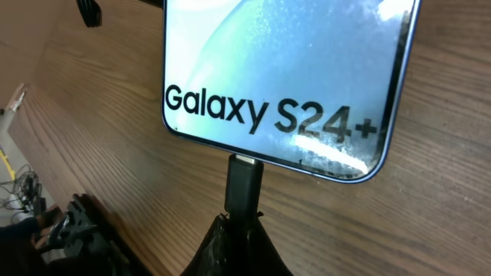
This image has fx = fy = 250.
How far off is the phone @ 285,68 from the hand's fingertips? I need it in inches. approx. 2.4 in
